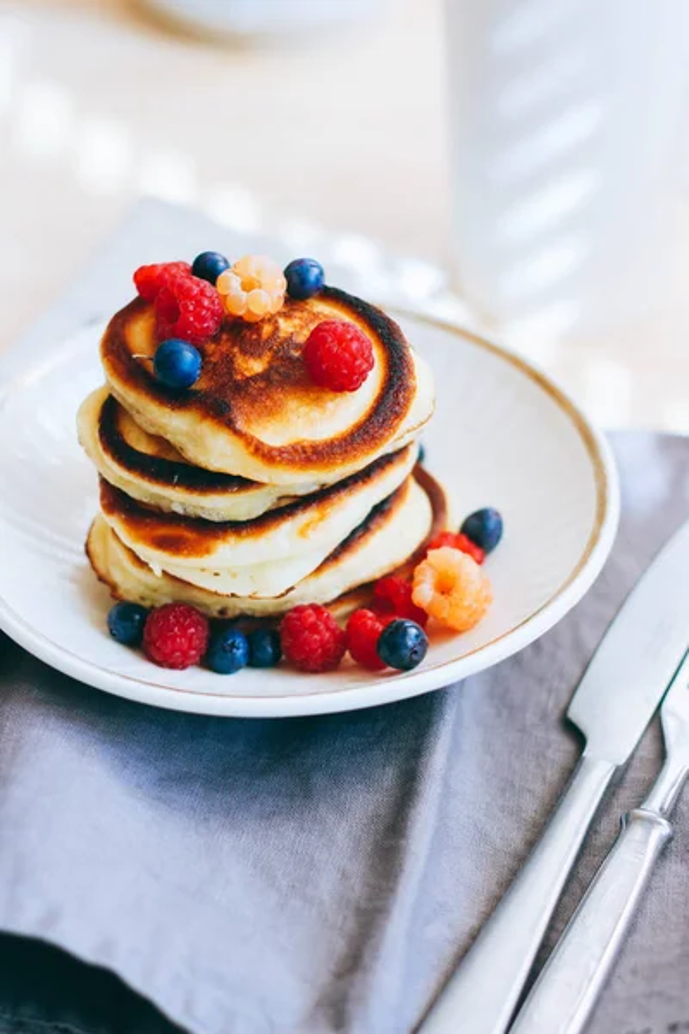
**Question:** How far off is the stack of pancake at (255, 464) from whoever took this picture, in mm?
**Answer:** About 511 mm.

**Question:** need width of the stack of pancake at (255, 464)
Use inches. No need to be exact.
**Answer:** Around 4 in across.

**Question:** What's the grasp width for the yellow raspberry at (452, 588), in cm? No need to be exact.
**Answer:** The yellow raspberry at (452, 588): about 2 cm.

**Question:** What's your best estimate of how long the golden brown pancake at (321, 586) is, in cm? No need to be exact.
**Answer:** Maybe 10 cm.

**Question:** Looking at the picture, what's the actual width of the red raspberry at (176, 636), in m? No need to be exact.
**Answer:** My estimate is 0.02 m.

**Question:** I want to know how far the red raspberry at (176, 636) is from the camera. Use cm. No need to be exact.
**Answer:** 52 cm.

